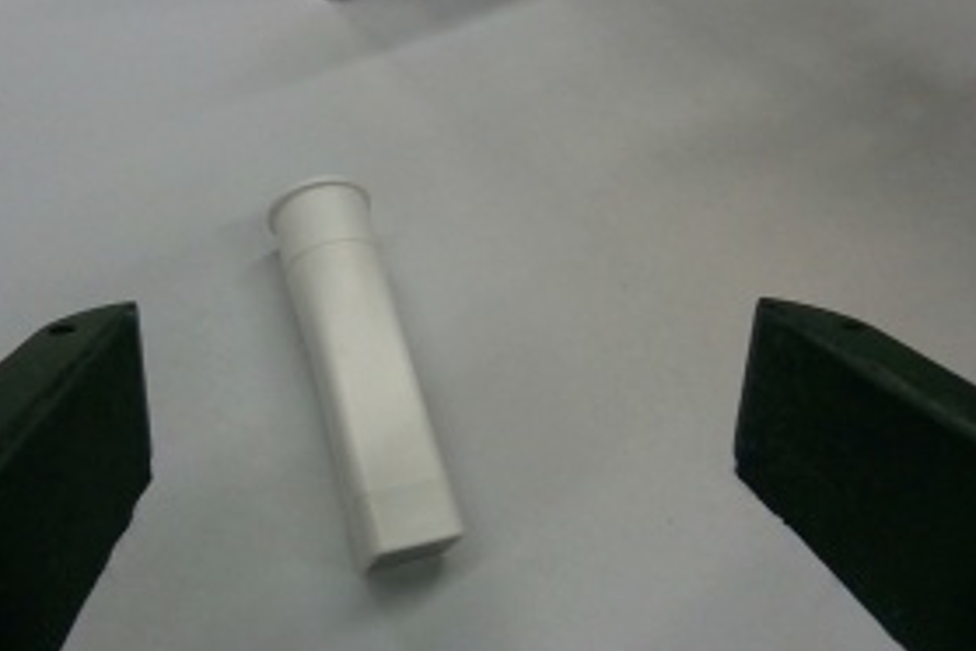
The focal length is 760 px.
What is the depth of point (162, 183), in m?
0.211
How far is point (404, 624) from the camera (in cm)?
15.8
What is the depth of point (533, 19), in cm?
27.9
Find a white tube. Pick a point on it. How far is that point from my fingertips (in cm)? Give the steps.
Where the fingertips would meet: pixel (449, 337), depth ≈ 11.4 cm
White tube: pixel (358, 376), depth ≈ 16.6 cm
Forward = object depth - fingertip depth = 16.6 - 11.4 = 5.2 cm
Right of the fingertips ≈ -1.5 cm
Down from the fingertips ≈ 1.2 cm
Distance = sqrt(forward^2 + right^2 + down^2) = sqrt(5.2^2 + (-1.5)^2 + 1.2^2) = 5.5 cm
